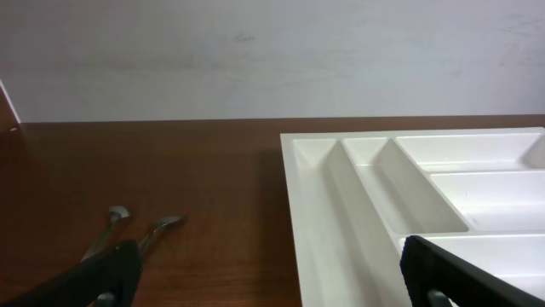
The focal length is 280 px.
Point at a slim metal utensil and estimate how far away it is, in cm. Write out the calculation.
Location: (120, 212)
Endpoints: (83, 256), (123, 206)
Span in the image = √((123 − 83)² + (256 − 206)²) = 64 px
Physical span ≈ 7.3 cm
Distance = focal length × physical span ÷ span in the image = 280 × 7.3 ÷ 64 = 31.9 cm
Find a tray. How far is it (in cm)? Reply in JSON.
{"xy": [373, 176], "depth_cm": 43.1}
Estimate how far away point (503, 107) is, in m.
0.621
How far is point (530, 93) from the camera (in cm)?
60.8
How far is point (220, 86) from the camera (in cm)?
58.5
